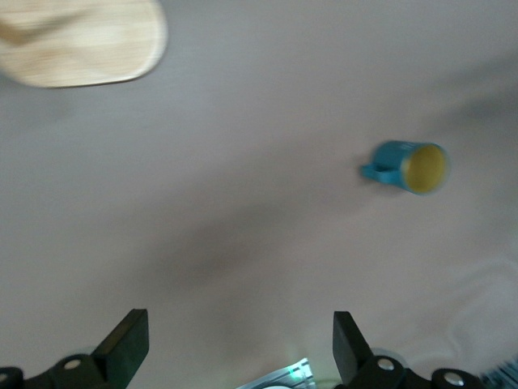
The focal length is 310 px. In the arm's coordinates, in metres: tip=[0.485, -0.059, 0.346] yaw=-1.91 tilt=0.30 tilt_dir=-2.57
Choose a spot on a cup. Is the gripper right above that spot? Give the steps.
Cup: at (404, 166)
Going straight down, the gripper lands at: (201, 181)
Gap right in the picture ≈ 0.288 m
Gap up in the picture ≈ 0.022 m
Picture right, in the arm's axes = (cos(yaw), sin(yaw)) = (cos(-1.91), sin(-1.91)) = (-0.333, -0.943)
Picture up, in the arm's axes = (-sin(yaw), cos(yaw)) = (0.943, -0.333)
Move = gap right × picture right + gap up × picture up = 0.288 × (-0.333, -0.943) + 0.022 × (0.943, -0.333) = (-0.075, -0.279) m
New position = tip + move = (0.485, -0.059) + (-0.075, -0.279) = (0.410, -0.338) m
Distance to move = √((-0.075)² + (-0.279)²) = 0.289 m
Lined up (within 0.02 m)? 0.289 ≥ 0.02, so no
